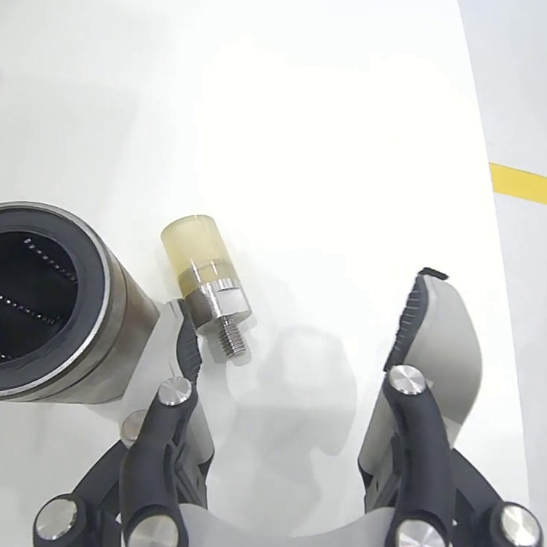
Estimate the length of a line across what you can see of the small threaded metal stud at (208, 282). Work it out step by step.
Physical size ≈ 6.7 cm
Edge pixels: (182, 218), (239, 359)
Size in the image = √((239 − 182)² + (359 − 218)²) = 152 px
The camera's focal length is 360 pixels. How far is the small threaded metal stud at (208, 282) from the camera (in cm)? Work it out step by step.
Distance from the camera = focal length × physical size / size in the image = 360 × 6.7 / 152 = 15.9 cm
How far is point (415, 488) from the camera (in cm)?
6.3
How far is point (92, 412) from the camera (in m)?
0.145
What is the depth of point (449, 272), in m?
0.189
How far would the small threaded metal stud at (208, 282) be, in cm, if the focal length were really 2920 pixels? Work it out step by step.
Distance from the camera = focal length × physical size / size in the image = 2920 × 6.7 / 152 = 128.7 cm
